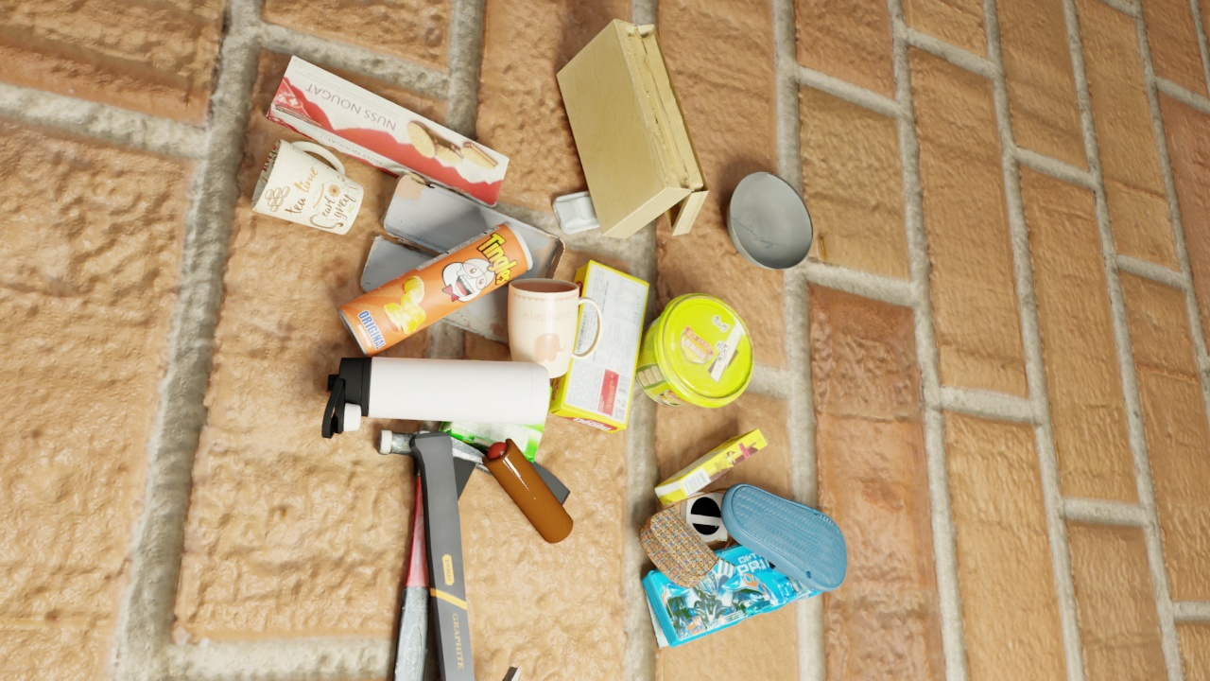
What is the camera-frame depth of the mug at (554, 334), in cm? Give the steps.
Edges: (554, 279), (554, 378)
Physical size across the line of sight ≈ 11.4 cm
Size in pixels = 378 − 279 = 99 px
Focal length ≈ 870 px
Depth = focal length × physical size / size in pixels = 870 × 11.4 / 99 = 100.2 cm
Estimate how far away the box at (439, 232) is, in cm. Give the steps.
Edges: (386, 210), (552, 275)
Physical size across the line of sight ≈ 21.0 cm
Size in pixels = √((552 − 386)² + (275 − 210)²) = 178 px
Depth = focal length × physical size / size in pixels = 870 × 21.0 / 178 = 102.6 cm
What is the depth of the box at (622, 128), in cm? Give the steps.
Edges: (622, 20), (622, 238)
Physical size across the line of sight ≈ 28.2 cm
Size in pixels = 238 − 20 = 218 px
Depth = focal length × physical size / size in pixels = 870 × 28.2 / 218 = 112.5 cm
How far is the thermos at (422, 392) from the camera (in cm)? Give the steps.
Edges: (329, 396), (550, 396)
Physical size across the line of sight ≈ 23.4 cm
Size in pixels = 550 − 329 = 221 px
Depth = focal length × physical size / size in pixels = 870 × 23.4 / 221 = 92.1 cm
